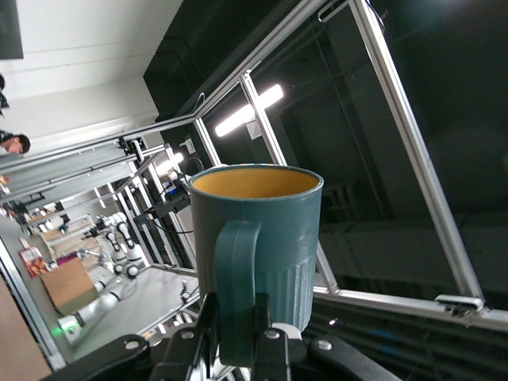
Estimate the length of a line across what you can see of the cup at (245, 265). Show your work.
True span ~ 6.4 cm
Endpoints: (197, 270), (315, 258)
Span in pixels = sqrt((315 - 197)**2 + (270 - 258)**2) = 119 px
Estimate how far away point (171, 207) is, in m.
0.961
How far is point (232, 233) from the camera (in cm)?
13.5
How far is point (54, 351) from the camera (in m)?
1.680
